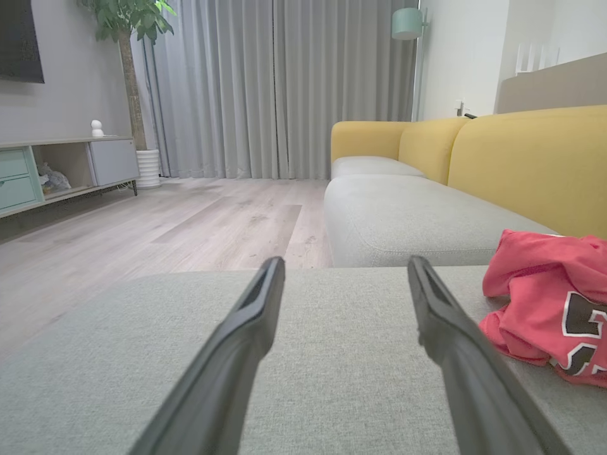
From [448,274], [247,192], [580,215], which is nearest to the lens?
[448,274]

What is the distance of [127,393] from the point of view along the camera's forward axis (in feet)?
0.860

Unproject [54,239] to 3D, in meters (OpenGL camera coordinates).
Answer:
(-1.343, -0.066, -1.810)

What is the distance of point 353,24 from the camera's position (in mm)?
3353

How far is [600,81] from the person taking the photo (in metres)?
0.987

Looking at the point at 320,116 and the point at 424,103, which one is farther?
the point at 320,116

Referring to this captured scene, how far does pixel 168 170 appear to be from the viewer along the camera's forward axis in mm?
3895

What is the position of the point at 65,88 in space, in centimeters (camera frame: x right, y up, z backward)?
(-181.6, 106.3, -257.5)

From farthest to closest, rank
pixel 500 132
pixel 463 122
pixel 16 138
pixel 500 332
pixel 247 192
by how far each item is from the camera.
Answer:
pixel 247 192 → pixel 16 138 → pixel 463 122 → pixel 500 132 → pixel 500 332

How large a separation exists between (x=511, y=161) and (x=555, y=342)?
1.066 m

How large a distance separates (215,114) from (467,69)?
2.697 metres

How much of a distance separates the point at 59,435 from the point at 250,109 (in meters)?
3.772

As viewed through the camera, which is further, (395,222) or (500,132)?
(500,132)

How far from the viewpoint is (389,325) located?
0.320m

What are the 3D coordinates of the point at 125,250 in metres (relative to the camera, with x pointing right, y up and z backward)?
(-0.871, -0.116, -1.626)

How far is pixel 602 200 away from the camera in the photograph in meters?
0.652

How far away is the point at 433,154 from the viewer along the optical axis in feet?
6.056

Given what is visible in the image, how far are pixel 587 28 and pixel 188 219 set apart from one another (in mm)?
2456

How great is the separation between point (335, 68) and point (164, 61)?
1866 millimetres

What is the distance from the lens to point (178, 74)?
3.625m

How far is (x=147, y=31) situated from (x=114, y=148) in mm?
1096

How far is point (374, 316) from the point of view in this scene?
339 mm

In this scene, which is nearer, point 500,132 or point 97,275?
point 500,132
